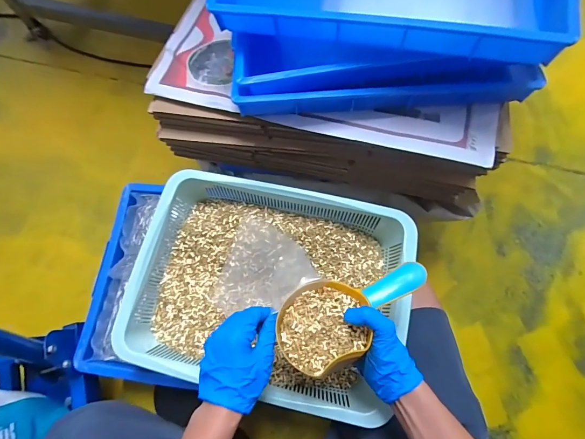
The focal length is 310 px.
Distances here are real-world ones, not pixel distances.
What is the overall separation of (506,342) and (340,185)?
1.830 feet

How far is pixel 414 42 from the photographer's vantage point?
37.3 centimetres

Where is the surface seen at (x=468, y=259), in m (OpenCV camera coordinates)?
(0.450, 0.102, 0.792)

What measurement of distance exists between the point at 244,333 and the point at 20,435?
41.6cm

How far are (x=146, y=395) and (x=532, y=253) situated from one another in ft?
3.260

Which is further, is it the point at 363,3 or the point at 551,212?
the point at 551,212

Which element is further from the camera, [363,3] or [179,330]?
[179,330]

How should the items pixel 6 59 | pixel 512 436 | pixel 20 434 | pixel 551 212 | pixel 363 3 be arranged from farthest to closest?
pixel 6 59 → pixel 551 212 → pixel 512 436 → pixel 20 434 → pixel 363 3

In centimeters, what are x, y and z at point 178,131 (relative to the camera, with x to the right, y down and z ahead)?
(-20.0, -15.4, 53.5)

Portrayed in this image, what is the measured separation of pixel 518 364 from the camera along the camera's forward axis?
718mm

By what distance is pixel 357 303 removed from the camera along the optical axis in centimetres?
38.8

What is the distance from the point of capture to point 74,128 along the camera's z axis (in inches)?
33.41

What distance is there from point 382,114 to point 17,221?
2.949 feet

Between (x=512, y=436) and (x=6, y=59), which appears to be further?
(x=6, y=59)

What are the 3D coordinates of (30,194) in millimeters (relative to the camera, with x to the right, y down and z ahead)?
(-680, -65, 788)

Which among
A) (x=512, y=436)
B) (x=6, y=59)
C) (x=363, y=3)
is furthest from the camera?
(x=6, y=59)

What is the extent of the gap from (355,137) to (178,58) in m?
0.327

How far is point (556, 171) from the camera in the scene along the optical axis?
0.867 metres

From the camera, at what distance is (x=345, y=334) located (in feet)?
1.231

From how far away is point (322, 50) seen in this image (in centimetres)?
41.1

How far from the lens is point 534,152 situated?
922 mm

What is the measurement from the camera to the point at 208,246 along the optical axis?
1.794 ft

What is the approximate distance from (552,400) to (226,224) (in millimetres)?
823
